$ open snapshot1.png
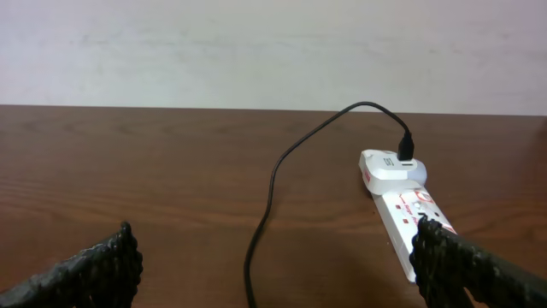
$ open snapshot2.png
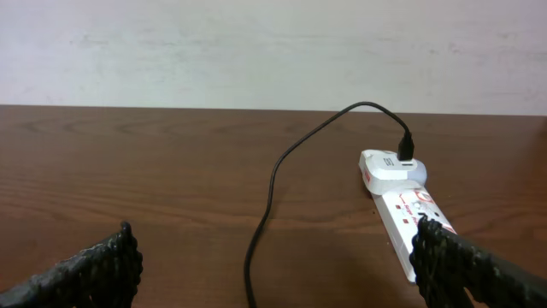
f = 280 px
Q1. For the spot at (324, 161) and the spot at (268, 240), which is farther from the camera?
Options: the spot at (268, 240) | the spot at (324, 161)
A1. the spot at (324, 161)

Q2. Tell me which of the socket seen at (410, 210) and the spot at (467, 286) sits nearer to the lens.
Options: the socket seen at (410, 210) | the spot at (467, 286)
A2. the spot at (467, 286)

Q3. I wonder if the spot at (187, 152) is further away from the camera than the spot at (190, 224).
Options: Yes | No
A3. Yes

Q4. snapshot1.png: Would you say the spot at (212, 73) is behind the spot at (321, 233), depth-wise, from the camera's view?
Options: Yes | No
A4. Yes

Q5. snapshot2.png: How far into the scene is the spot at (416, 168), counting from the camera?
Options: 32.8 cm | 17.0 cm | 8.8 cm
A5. 32.8 cm

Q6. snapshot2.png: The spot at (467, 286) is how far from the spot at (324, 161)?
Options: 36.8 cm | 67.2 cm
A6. 36.8 cm

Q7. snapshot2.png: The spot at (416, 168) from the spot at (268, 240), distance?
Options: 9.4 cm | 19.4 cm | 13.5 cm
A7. 19.4 cm

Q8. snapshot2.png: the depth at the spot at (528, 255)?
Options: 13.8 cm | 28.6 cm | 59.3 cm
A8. 28.6 cm

